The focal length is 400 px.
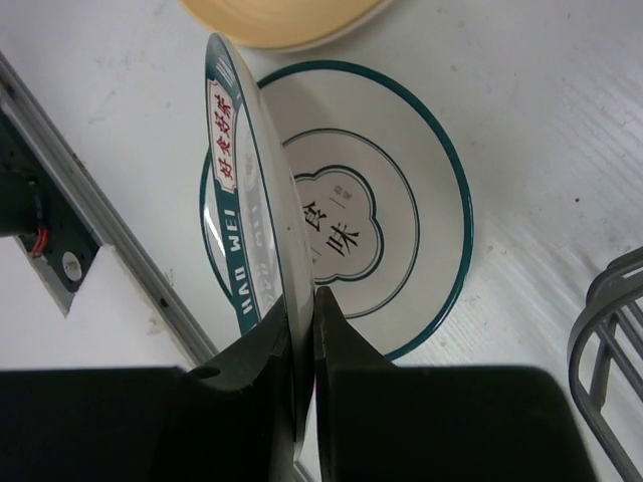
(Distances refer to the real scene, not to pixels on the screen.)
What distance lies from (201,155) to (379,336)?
0.575 feet

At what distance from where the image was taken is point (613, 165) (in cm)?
16.8

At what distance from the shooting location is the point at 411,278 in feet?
0.698

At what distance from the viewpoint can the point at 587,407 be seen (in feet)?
0.625

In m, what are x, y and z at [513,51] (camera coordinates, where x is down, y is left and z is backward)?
(-0.087, -0.086, -0.177)

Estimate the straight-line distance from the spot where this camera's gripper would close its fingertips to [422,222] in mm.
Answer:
85

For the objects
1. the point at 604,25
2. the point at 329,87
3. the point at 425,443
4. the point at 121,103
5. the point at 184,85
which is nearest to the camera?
the point at 425,443

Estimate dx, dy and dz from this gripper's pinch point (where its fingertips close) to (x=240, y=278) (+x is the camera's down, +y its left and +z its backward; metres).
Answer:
(0.000, 0.042, -0.075)

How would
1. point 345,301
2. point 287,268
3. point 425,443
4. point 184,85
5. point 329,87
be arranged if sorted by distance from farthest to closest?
point 184,85, point 345,301, point 329,87, point 287,268, point 425,443

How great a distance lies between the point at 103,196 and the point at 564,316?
359mm

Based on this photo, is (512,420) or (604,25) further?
(604,25)

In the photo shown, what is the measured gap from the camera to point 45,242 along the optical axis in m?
0.403

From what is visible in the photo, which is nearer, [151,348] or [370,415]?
[370,415]

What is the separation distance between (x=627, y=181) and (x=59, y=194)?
434 millimetres

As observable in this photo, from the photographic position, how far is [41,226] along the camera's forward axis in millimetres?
394

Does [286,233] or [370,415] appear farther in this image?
[286,233]

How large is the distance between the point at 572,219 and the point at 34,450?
0.668ft

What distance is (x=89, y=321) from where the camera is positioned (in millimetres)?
397

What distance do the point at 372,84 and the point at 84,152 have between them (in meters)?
0.279

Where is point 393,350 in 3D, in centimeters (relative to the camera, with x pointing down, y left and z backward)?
(6.1, -4.0, -22.5)

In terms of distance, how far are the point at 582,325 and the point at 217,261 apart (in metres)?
0.229

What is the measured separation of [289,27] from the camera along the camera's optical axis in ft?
0.665

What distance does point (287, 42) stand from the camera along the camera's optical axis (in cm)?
20.0

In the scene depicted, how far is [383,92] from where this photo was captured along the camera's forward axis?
0.672ft

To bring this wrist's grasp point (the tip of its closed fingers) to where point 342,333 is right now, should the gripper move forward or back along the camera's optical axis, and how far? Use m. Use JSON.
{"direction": "back", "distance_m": 0.052}

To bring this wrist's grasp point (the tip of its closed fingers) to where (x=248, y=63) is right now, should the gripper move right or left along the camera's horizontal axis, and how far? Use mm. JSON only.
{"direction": "left", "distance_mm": 41}

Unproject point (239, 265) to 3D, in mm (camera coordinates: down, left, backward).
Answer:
(12, 47, -224)
